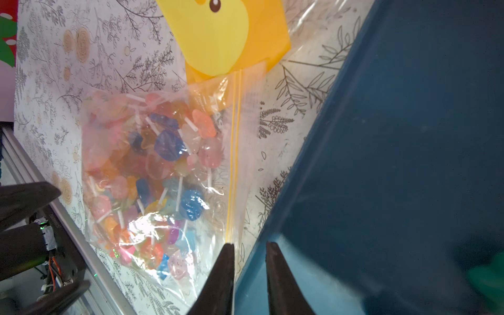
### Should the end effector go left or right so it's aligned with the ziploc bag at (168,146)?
Left

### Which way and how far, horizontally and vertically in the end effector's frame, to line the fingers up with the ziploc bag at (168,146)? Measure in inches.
2.5 inches to the left and 1.3 inches up

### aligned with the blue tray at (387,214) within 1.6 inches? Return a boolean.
False

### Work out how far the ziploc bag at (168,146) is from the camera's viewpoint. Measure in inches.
Roughly 5.4 inches

